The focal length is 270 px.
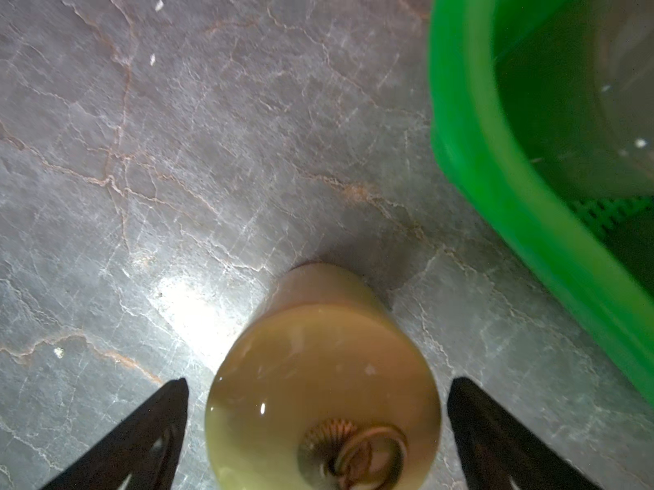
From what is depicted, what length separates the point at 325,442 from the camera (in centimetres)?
7.9

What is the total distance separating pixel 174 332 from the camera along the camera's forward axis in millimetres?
173

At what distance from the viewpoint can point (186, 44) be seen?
0.518 feet

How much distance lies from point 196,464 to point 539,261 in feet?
0.73

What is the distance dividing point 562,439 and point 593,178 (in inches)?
6.98

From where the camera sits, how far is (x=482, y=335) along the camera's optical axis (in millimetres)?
184

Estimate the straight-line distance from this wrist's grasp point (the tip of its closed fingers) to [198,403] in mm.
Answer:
125

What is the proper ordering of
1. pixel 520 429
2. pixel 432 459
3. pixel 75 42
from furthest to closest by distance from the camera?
1. pixel 75 42
2. pixel 432 459
3. pixel 520 429

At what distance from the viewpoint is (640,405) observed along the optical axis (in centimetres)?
19.4

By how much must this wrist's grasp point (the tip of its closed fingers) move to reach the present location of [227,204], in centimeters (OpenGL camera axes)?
(-5.8, 7.3, -7.2)

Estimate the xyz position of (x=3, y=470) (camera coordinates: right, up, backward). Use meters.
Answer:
(-0.217, -0.141, -0.175)

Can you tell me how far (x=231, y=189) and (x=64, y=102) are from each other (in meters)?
0.11

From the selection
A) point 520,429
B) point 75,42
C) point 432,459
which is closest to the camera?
point 520,429

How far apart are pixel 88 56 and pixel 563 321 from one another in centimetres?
33.3

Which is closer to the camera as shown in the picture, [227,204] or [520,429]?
[520,429]

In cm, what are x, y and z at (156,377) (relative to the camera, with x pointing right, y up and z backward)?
(-11.2, -8.1, -17.5)

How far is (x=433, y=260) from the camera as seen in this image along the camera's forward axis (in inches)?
6.99

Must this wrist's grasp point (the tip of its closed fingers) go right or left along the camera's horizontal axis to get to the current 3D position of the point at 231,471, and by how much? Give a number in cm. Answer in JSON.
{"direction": "left", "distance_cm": 2.6}

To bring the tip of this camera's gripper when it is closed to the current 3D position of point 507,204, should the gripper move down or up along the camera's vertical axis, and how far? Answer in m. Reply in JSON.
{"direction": "up", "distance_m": 0.059}

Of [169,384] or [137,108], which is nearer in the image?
[169,384]

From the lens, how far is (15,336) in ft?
0.55

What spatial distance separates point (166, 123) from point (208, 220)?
60 millimetres

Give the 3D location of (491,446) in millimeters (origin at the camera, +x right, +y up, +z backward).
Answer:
(44, -50, -77)

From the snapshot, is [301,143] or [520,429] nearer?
[520,429]

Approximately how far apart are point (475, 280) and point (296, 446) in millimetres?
147

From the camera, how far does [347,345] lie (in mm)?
85

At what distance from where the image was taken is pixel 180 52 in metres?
0.16
